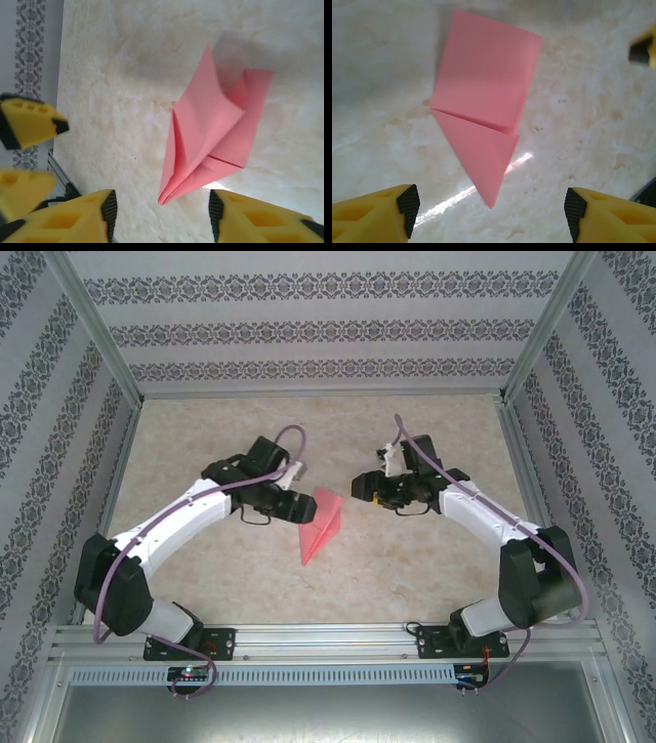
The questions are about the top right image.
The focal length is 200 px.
Query: Check the length of the paper located at (x=484, y=96). Round it.
Result: Probably 0.15 m.
Query: With the gripper opened to 0.13 m, will the paper located at (x=484, y=96) fit between the fingers? Return a boolean.
Result: True
Query: Looking at this photo, what's the depth of the paper located at (x=484, y=96)? Round it.
Result: I'd say 0.21 m.
